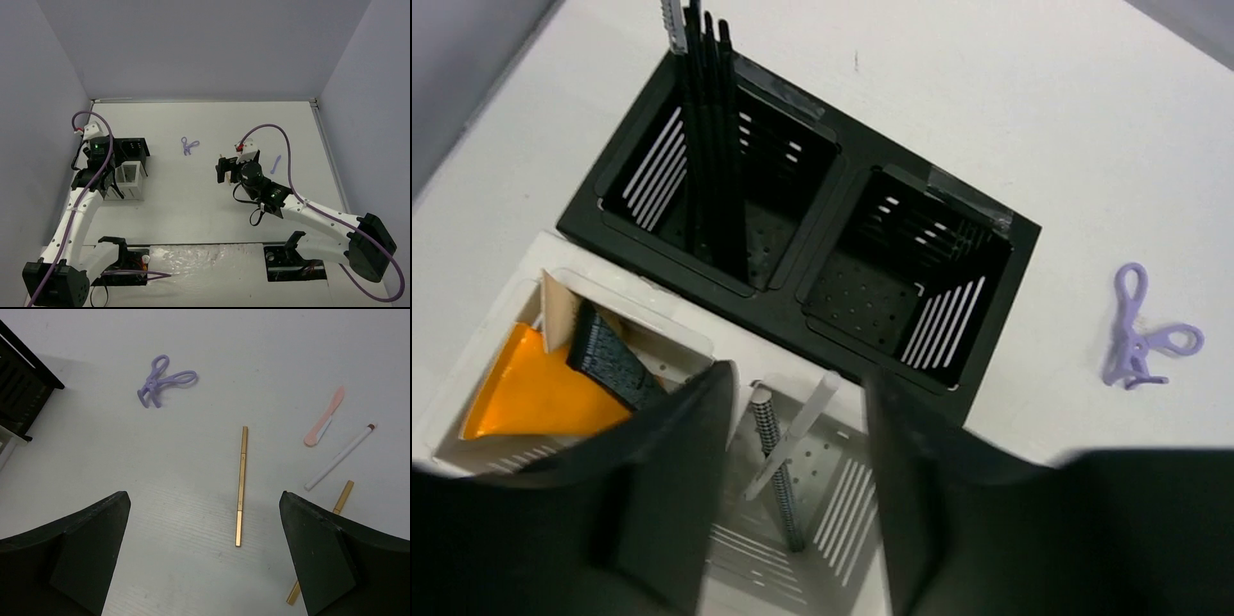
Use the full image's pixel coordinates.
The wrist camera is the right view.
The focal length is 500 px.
the brush @ 612,362 side relative to gripper (left/right) ... left
distance, fingertips to the orange tube @ 536,401 ... 117 millimeters
viewer distance to the brush @ 612,362 ... 195 millimeters
